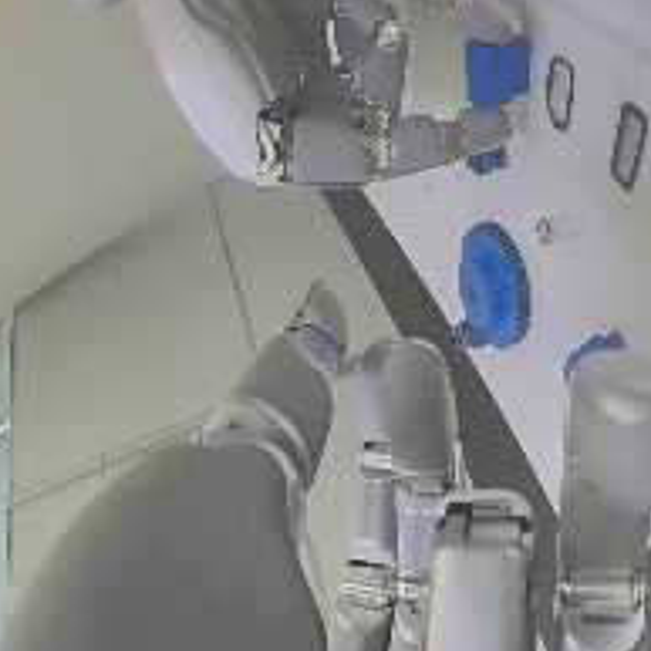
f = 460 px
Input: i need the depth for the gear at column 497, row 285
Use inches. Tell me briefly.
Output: Roughly 9.7 inches from the viewpoint.
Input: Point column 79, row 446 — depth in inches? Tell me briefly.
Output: Estimated at 52.7 inches.
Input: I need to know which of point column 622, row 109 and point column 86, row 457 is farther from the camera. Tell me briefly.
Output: The farther one is point column 86, row 457.
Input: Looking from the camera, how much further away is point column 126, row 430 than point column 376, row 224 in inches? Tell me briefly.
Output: It's 34.5 inches deeper.
